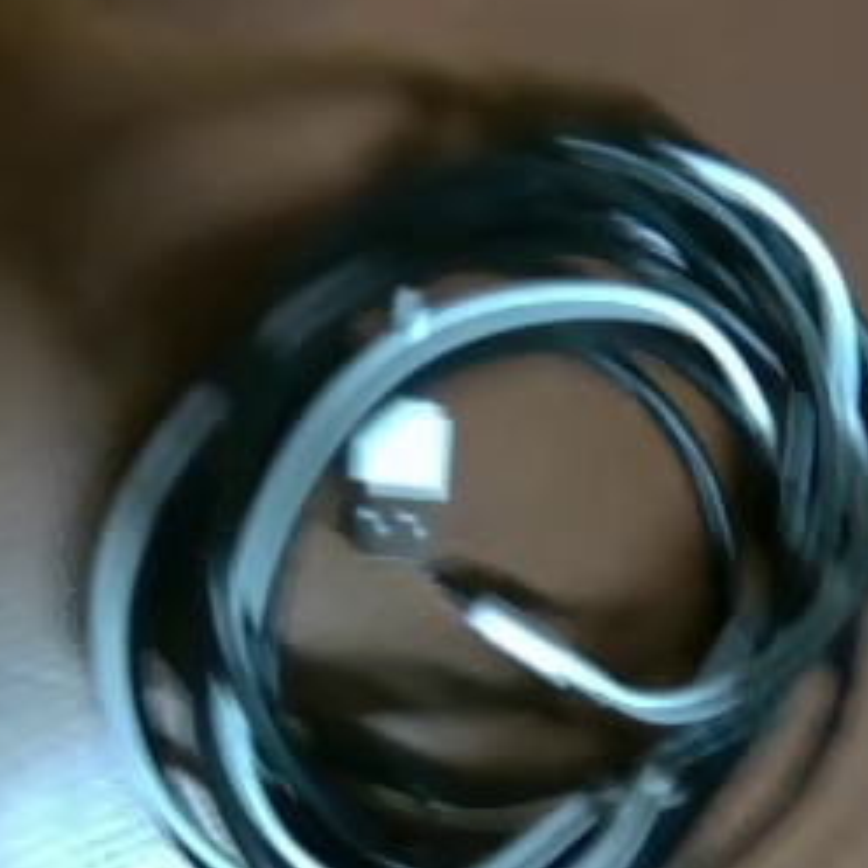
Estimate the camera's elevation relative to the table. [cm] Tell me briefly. The lens's height over the table is 17.3 cm.
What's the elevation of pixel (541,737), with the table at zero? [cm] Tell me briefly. Pixel (541,737) is 0.0 cm above the table.
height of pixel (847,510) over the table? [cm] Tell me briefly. Measured up from the table, pixel (847,510) is at 1.6 cm.
